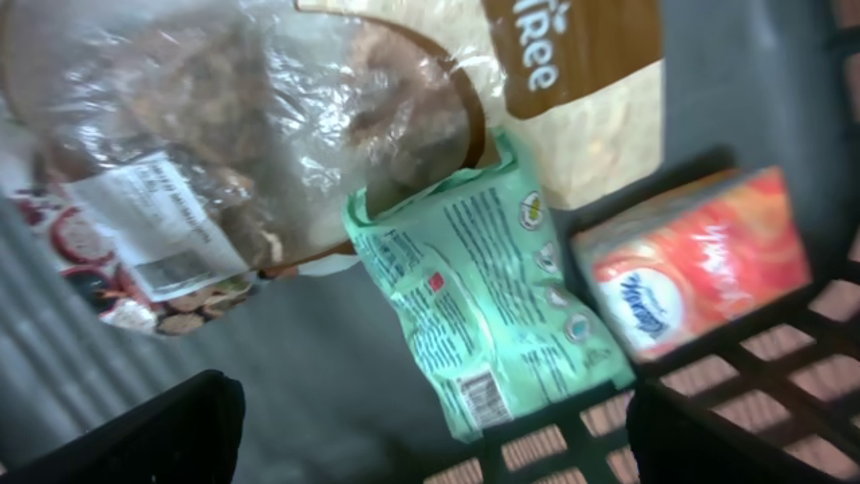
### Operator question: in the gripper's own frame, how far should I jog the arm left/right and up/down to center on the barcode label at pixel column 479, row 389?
It's 2.0 cm to the right and 5.9 cm down in the gripper's frame.

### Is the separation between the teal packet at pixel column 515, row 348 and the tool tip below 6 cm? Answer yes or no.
no

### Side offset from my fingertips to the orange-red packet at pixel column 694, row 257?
9.8 cm to the right, approximately.

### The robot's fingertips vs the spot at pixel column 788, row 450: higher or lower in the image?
In the image, the robot's fingertips appear higher than the spot at pixel column 788, row 450.

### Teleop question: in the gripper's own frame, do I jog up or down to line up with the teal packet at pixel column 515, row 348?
In the end effector's frame, the vertical direction toward the teal packet at pixel column 515, row 348 is down.

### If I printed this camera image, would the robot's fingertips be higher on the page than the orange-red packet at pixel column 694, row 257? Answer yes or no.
No.

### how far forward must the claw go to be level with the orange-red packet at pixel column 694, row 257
Looks like 7.2 cm.

